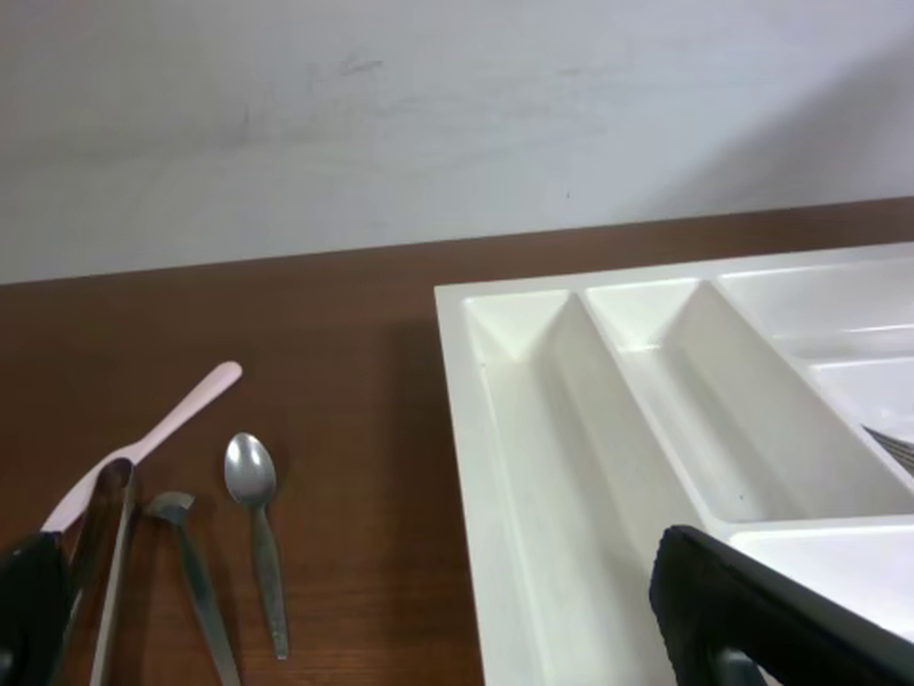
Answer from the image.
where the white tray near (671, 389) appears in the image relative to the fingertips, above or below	above
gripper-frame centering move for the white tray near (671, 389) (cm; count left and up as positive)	-18.8, -12.0
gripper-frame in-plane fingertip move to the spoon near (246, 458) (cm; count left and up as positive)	6.4, -12.8
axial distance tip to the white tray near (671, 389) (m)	0.259
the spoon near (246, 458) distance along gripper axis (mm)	200
